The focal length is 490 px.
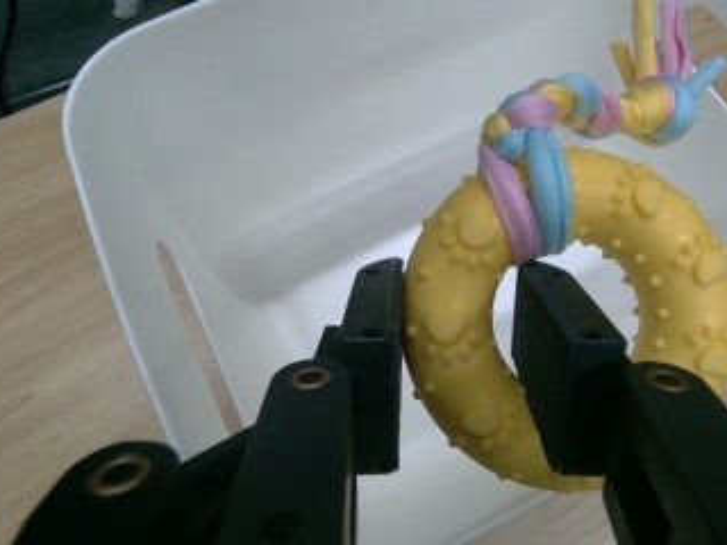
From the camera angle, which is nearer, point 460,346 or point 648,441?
point 648,441

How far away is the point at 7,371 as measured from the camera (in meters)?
0.284

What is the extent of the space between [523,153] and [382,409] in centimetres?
4.8

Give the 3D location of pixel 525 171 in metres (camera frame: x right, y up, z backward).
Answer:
(0.028, 0.017, -0.081)

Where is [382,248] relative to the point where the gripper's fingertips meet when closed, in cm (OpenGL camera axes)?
(-0.9, 2.2, -18.0)

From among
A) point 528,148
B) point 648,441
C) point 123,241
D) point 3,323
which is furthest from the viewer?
point 3,323

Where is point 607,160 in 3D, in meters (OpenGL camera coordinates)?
(0.042, 0.019, -0.081)

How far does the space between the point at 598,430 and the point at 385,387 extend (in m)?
0.032

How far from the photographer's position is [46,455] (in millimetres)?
268

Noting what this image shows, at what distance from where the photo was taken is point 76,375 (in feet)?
0.922

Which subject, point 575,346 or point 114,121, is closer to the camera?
point 575,346

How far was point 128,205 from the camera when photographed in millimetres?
175

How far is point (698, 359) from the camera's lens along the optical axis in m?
0.077

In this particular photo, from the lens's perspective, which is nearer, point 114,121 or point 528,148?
point 528,148

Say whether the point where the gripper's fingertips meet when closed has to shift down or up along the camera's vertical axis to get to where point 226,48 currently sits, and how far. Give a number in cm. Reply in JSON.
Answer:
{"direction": "up", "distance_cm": 9.2}

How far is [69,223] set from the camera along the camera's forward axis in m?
0.311

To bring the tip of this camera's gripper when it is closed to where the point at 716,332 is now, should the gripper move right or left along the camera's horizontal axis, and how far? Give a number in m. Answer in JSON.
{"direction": "right", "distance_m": 0.038}

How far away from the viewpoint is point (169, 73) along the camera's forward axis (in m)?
0.184

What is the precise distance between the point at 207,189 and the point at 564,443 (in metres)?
0.210

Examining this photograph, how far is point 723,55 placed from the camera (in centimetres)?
32.8

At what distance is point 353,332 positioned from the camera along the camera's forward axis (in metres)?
0.074

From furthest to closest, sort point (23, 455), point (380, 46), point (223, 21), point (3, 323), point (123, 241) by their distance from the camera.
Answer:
point (3, 323)
point (23, 455)
point (380, 46)
point (223, 21)
point (123, 241)

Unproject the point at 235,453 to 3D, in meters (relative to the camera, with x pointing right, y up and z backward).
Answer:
(-0.017, -0.024, -0.069)

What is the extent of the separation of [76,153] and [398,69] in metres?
0.153

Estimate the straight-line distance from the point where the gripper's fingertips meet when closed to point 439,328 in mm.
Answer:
32

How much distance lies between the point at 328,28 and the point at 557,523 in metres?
0.259
